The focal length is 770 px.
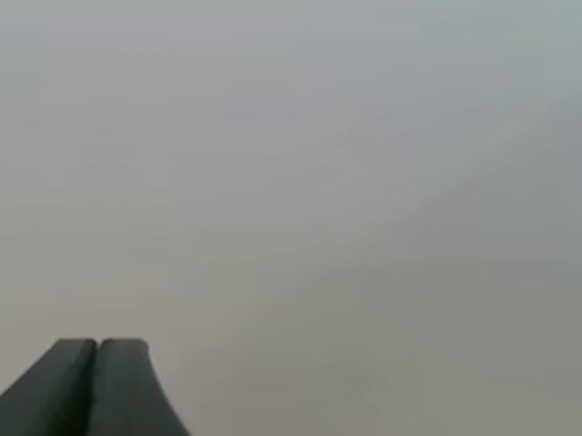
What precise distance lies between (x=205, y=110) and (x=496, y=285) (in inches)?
9.84

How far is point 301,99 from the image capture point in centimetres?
51.1

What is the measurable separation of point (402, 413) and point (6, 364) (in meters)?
0.29

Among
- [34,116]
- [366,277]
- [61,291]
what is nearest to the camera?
[34,116]

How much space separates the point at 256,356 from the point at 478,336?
6.52 inches

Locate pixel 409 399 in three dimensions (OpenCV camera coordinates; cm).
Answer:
(8.7, 13.6, 59.6)

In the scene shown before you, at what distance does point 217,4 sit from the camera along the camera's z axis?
0.48 metres

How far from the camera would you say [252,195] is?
524 mm

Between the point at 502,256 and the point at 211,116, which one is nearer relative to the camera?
the point at 211,116

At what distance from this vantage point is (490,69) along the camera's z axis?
0.53 meters

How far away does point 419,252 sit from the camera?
563 millimetres

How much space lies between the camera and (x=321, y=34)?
501 millimetres

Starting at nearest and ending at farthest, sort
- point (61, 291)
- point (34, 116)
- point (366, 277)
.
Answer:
point (34, 116) → point (61, 291) → point (366, 277)

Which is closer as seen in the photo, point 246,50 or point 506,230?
point 246,50

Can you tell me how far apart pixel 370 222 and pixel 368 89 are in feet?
0.31

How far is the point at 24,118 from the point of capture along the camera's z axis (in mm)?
475

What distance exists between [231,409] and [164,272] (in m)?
0.12

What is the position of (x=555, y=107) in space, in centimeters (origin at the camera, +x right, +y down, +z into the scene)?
(18.0, -7.7, 55.2)

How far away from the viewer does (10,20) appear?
1.492ft

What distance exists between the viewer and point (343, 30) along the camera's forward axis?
1.653 ft

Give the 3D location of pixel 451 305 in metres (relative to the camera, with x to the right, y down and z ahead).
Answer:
(0.114, 0.063, 0.580)

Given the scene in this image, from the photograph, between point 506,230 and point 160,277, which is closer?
point 160,277

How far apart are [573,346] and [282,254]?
0.781 ft
